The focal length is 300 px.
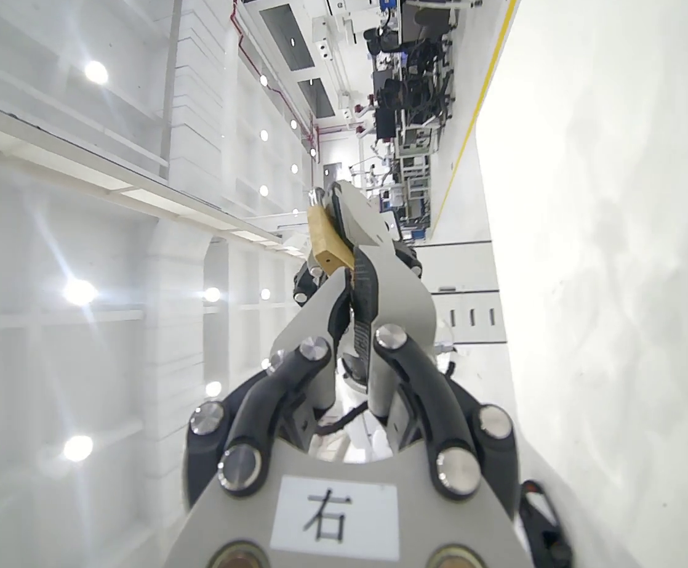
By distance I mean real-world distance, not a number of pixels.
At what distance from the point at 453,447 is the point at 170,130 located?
16.701 feet

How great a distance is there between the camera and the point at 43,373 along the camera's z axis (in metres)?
2.613

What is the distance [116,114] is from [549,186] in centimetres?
487.8

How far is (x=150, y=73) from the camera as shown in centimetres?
388.1

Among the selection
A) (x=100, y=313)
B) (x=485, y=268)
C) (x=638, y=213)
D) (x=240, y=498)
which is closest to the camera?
(x=240, y=498)

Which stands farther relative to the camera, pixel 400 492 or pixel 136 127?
pixel 136 127

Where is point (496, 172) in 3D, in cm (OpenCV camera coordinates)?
(28.4, -20.6, 52.5)

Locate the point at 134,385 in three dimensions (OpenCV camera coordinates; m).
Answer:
(-2.685, 1.315, 3.691)

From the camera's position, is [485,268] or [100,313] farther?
[100,313]

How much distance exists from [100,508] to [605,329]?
4.861 meters

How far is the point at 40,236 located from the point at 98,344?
1.319 metres

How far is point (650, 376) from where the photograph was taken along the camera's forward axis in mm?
227

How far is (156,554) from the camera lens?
141.35 inches

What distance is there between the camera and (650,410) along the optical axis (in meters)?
0.229

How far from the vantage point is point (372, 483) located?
71 millimetres

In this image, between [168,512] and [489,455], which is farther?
[168,512]

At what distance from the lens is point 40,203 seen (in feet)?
8.682

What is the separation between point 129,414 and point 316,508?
472.6 cm

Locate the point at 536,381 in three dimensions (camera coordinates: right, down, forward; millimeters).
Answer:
(296, 148, 449)

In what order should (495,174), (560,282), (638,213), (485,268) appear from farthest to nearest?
1. (485,268)
2. (495,174)
3. (560,282)
4. (638,213)

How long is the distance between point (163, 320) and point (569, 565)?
4.257 m

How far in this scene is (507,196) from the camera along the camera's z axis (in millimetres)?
491

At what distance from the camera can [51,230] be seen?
2.750 metres
